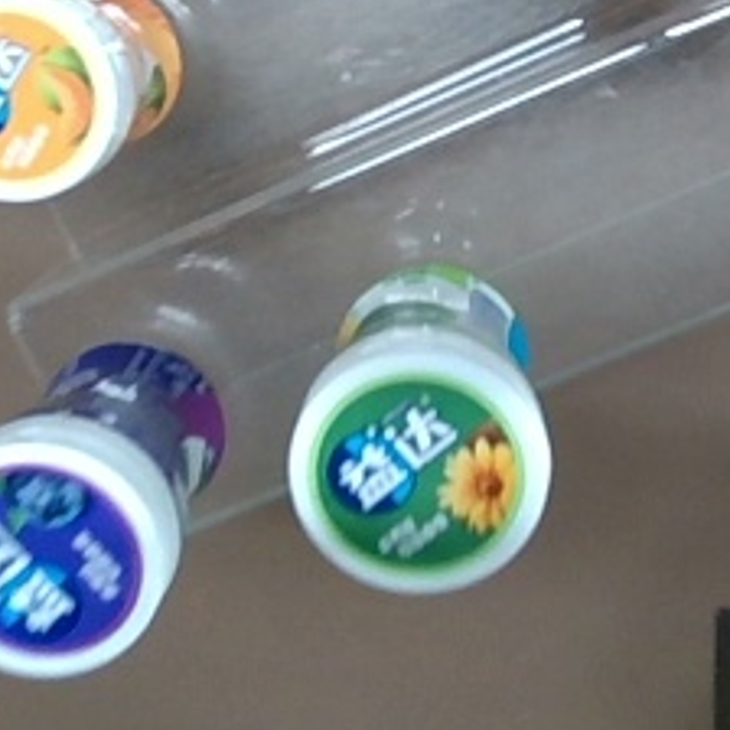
Looking at the picture, what's the actual width of the green gum in mm? Just the number.
55
please estimate depth for the green gum
Report lengths in mm. Just the number.
262
